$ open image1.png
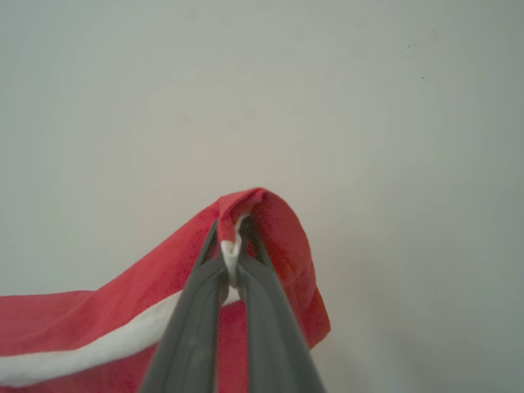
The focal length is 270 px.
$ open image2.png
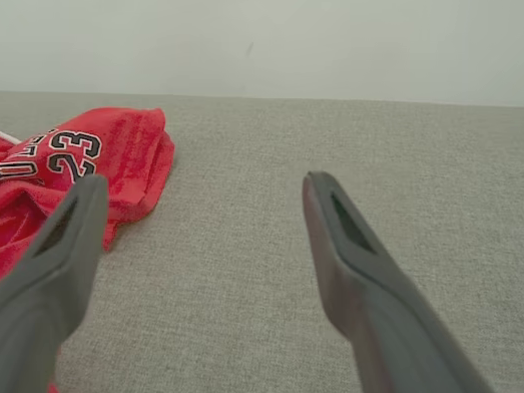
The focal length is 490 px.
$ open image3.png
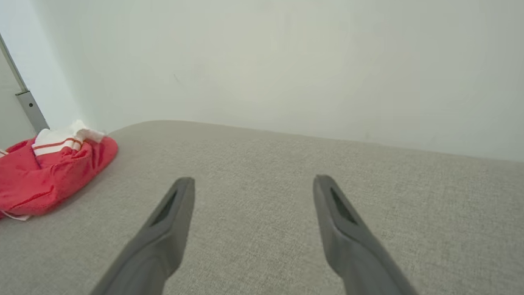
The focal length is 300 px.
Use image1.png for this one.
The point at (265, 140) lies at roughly 26.6 cm from the camera.
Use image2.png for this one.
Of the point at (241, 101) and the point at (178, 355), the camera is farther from the point at (241, 101).
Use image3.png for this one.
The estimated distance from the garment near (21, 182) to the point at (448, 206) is 43.7 cm.
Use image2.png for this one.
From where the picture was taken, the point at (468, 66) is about 60.8 cm away.
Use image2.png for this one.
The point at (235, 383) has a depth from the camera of 21.7 cm.
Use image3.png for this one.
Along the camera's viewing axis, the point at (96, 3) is 78.9 cm out.
